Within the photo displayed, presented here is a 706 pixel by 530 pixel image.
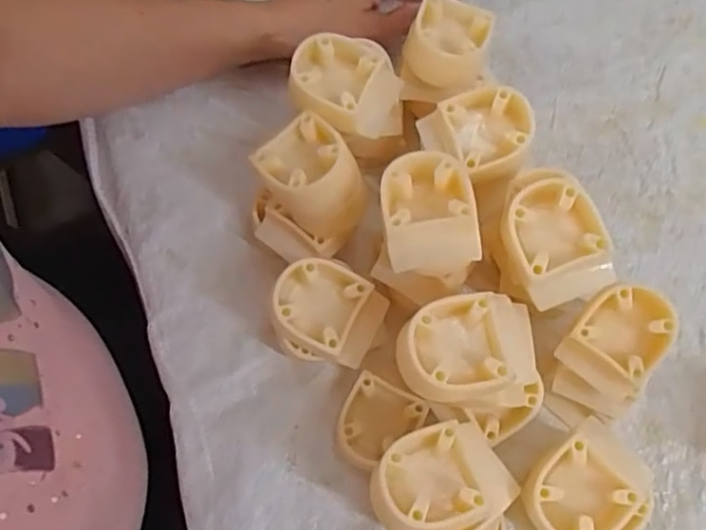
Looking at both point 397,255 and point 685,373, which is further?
point 685,373

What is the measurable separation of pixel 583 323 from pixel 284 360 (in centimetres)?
17.9

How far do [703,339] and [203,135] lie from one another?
35.5 cm

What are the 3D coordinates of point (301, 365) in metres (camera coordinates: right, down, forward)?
(-0.032, 0.062, 0.377)

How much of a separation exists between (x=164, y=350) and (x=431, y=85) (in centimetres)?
23.2

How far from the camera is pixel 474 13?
1.191 ft

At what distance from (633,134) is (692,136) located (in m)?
0.04

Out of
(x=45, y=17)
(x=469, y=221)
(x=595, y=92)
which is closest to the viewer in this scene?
(x=469, y=221)

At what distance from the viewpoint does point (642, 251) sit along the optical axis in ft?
1.28

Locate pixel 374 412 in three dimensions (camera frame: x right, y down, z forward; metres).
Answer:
(0.013, 0.088, 0.361)

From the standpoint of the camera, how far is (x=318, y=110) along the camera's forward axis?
0.35 m

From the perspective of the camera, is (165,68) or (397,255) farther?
(165,68)

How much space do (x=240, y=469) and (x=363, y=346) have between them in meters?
0.10

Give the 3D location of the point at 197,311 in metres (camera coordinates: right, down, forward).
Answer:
(-0.097, 0.029, 0.390)

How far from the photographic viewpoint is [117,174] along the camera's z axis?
0.42 metres

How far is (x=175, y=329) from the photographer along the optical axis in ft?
1.27

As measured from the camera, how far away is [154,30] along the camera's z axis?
37.9 cm

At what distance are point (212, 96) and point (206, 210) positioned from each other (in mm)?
83

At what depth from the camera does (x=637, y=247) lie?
39.0cm

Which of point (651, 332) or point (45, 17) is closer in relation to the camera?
point (651, 332)

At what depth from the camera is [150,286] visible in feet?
1.30

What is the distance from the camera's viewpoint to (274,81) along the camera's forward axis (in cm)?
43.9

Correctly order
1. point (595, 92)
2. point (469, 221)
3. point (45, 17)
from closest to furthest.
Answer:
point (469, 221), point (45, 17), point (595, 92)
